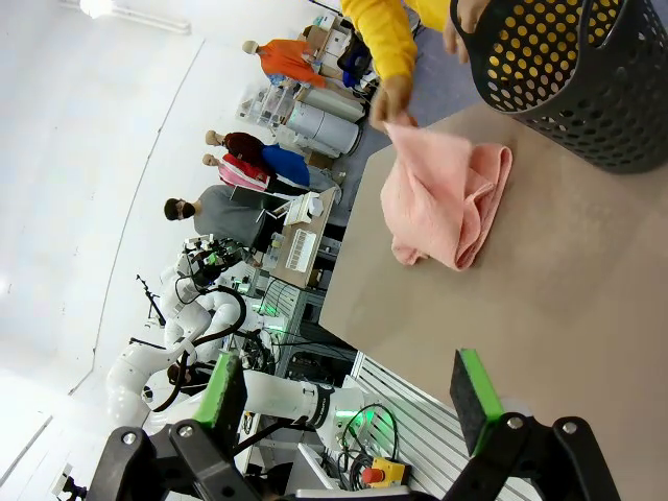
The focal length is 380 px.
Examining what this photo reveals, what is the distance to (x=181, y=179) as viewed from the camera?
3754 mm

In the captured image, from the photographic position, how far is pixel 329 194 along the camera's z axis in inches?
85.95

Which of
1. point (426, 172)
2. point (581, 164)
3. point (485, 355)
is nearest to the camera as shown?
point (581, 164)

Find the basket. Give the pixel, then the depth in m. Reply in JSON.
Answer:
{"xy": [583, 72], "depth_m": 0.231}

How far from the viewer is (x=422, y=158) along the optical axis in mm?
628

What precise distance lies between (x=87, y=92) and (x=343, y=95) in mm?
2893

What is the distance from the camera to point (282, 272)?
2.366 m

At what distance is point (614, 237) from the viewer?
37.5 cm

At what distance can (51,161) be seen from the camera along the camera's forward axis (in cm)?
318.9

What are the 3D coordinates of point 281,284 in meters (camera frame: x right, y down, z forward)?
(-0.355, 0.179, 2.451)

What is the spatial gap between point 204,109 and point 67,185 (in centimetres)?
173.3

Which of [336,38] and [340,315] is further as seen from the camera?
[336,38]

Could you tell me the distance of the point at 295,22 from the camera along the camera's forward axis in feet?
12.907

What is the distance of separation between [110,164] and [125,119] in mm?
516

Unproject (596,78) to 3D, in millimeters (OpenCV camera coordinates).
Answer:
(213, -145, 232)

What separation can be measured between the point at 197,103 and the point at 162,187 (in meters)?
0.998

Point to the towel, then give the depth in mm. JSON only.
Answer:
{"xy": [443, 199], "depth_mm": 635}

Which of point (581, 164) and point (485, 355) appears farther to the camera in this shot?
point (485, 355)

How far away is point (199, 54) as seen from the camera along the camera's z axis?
12.097 feet
